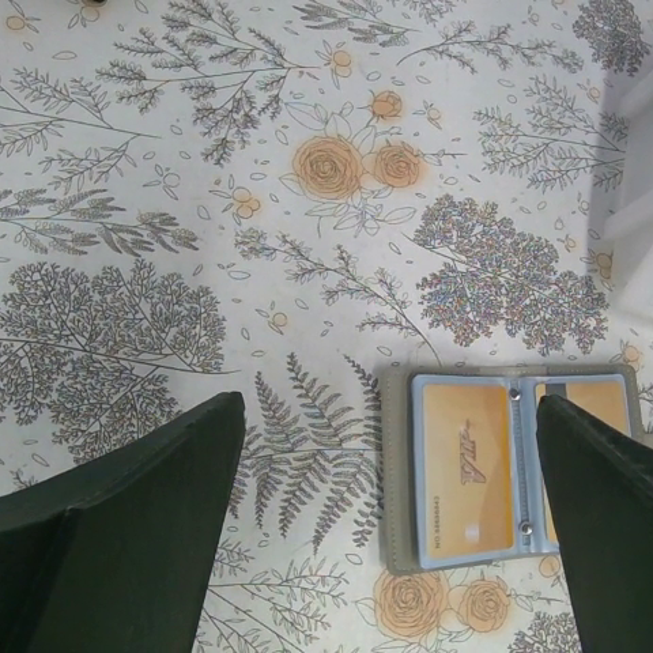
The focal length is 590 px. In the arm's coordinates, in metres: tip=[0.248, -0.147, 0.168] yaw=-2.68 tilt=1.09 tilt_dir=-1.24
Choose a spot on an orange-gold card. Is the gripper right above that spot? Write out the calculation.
Orange-gold card: at (467, 470)
Where the gripper would land: (321, 431)
Gap right in the image ≈ 0.074 m
Gap up in the image ≈ -0.020 m
Image right, in the arm's axes = (cos(yaw), sin(yaw)) = (cos(-2.68), sin(-2.68)) = (-0.895, -0.445)
Image up, in the arm's axes = (-sin(yaw), cos(yaw)) = (0.445, -0.895)
Move = gap right × image right + gap up × image up = 0.074 × (-0.895, -0.445) + (-0.020) × (0.445, -0.895) = (-0.075, -0.015) m
New position = tip + move = (0.248, -0.147) + (-0.075, -0.015) = (0.173, -0.162) m
Length of the move = √((-0.075)² + (-0.015)²) = 0.076 m
Lined up (within 0.02 m)? 0.076 ≥ 0.02, so no
